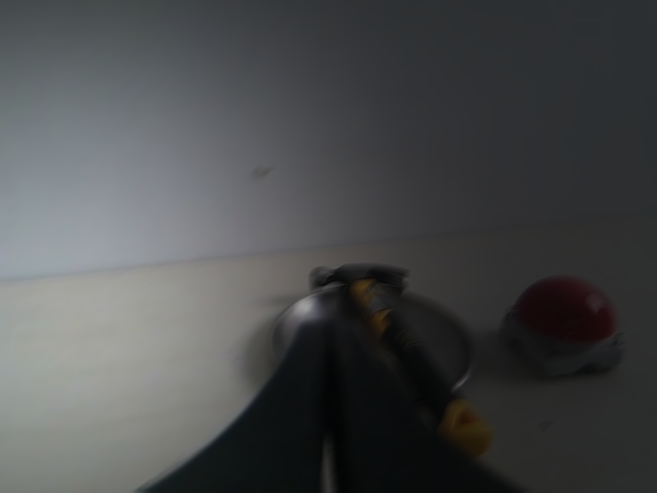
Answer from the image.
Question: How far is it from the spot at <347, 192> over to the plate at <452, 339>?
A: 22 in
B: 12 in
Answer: B: 12 in

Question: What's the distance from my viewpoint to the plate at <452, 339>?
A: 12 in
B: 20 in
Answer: B: 20 in

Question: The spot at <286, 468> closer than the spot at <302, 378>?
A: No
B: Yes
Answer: B: Yes

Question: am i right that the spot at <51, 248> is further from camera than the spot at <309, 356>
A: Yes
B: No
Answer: A: Yes

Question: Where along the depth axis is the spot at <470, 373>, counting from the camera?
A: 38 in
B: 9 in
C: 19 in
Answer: C: 19 in

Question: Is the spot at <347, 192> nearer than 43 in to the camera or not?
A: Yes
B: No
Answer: A: Yes

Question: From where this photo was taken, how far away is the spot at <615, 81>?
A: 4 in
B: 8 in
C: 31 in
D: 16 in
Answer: C: 31 in

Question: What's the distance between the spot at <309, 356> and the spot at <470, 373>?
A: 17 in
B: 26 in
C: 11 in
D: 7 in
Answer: A: 17 in

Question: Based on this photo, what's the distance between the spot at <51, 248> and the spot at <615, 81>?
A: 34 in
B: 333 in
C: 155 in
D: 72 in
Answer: A: 34 in

